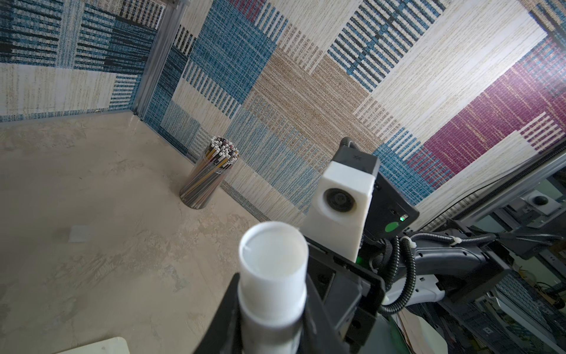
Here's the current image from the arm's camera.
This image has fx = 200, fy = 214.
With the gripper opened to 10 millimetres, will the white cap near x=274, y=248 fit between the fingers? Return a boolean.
false
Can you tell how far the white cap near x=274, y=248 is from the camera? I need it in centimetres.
6.6
